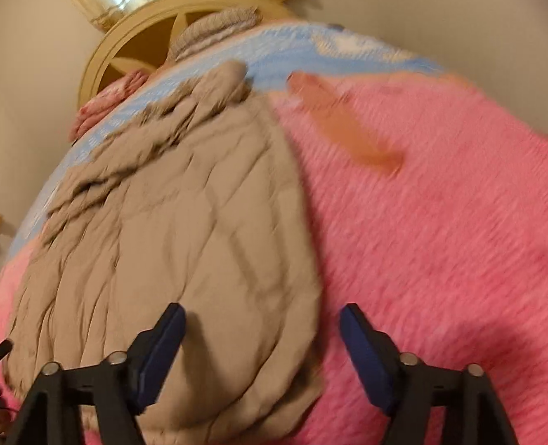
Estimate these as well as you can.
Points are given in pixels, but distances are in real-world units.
the spot at (x=112, y=250) to the spot at (x=145, y=125) straight line	27.2 centimeters
nearer to lens (the spot at (x=145, y=125) / the spot at (x=395, y=339))	the spot at (x=395, y=339)
the spot at (x=112, y=359) observed depth	6.3 centimeters
range to the spot at (x=303, y=424)	9.0 centimeters
